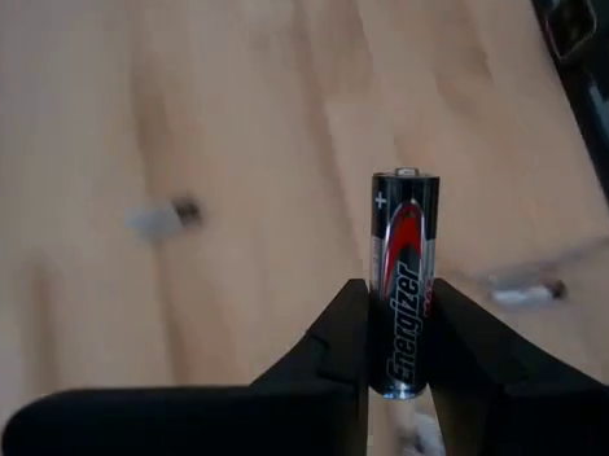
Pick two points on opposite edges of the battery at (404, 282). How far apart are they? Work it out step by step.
Actual span ~ 1.3 cm
Endpoints: (369, 282), (431, 283)
Apparent span = sqrt((431 - 369)**2 + (283 - 282)**2) = 62 px
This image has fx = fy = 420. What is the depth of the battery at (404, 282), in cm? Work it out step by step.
Distance from the camera = focal length * actual span / apparent span = 420 * 1.3 / 62 = 8.8 cm
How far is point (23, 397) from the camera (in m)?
0.264
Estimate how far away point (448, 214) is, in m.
0.310
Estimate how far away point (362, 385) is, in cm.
6.1
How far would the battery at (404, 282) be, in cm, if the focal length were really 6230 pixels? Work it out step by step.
Distance from the camera = focal length * actual span / apparent span = 6230 * 1.3 / 62 = 130.6 cm
